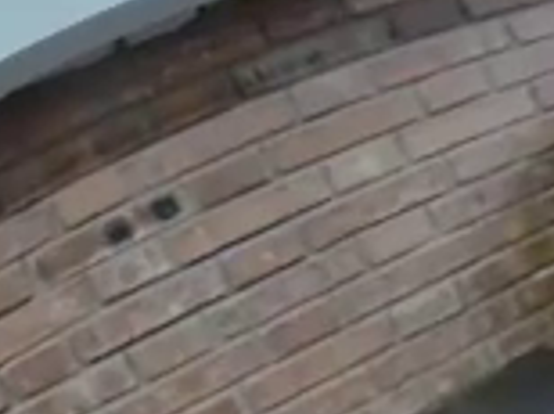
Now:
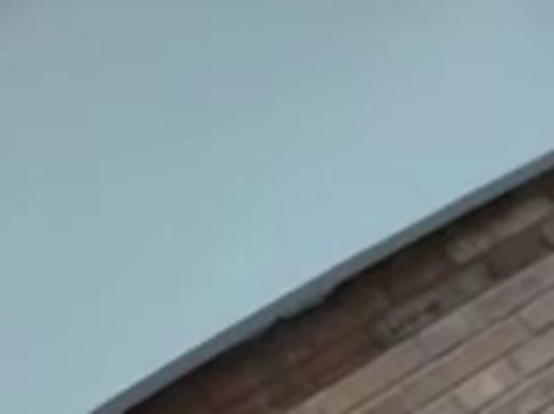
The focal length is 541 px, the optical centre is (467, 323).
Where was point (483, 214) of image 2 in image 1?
out of view
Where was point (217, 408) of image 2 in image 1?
[34, 151]
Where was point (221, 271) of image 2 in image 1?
out of view
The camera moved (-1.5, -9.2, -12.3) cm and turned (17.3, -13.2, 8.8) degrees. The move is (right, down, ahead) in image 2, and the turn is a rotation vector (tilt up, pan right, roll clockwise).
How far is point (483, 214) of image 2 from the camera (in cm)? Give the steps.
Same point in image 1: out of view, so can't triangulate
Estimated depth ≈ 100.6 cm
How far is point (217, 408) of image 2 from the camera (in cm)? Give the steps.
Same point in image 1: (34, 151)
Lens distortion: too large to triangulate
Estimated depth ≈ 87.4 cm
